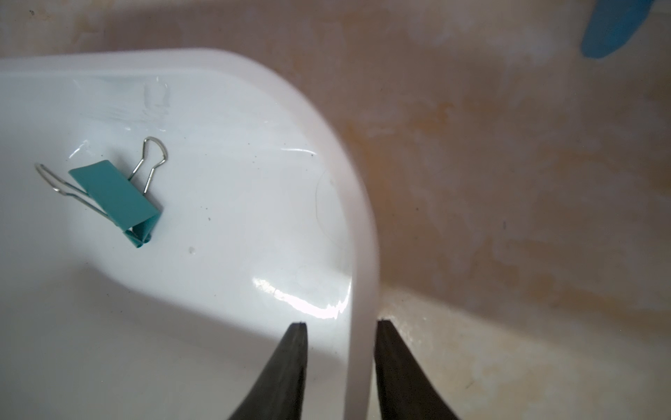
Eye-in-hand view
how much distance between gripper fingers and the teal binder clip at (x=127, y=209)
0.151 m

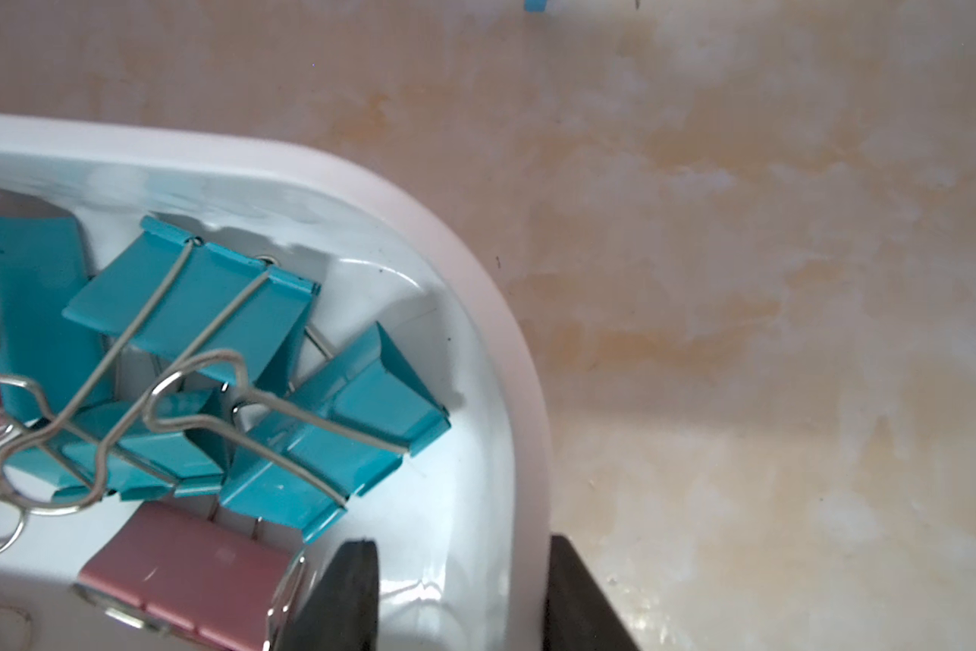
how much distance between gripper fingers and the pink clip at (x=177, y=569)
0.087 m

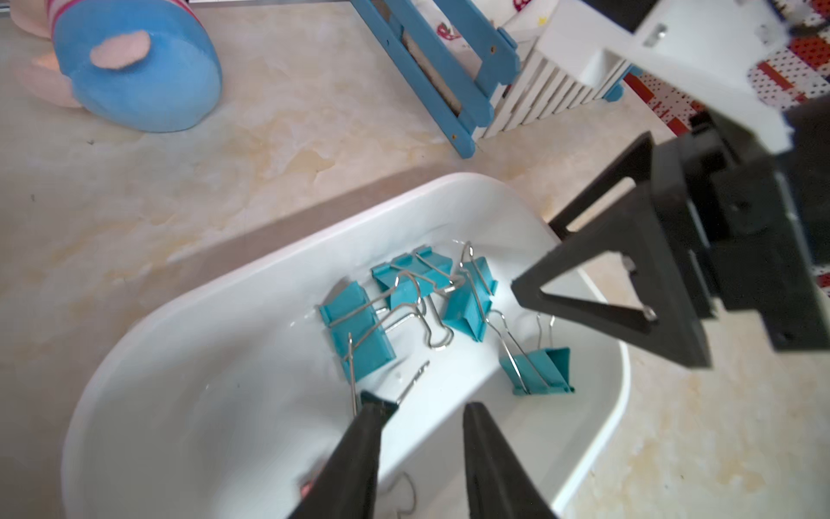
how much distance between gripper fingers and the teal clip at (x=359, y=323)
0.098 m

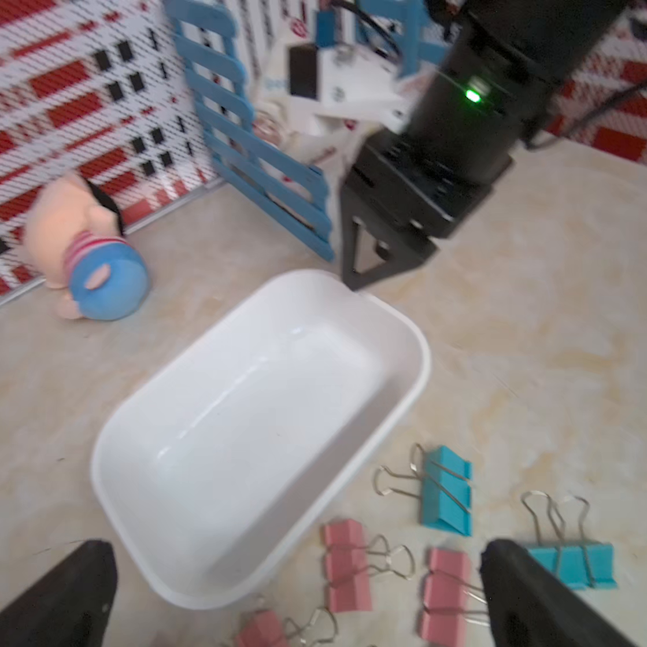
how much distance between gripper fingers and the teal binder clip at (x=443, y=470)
0.217 m

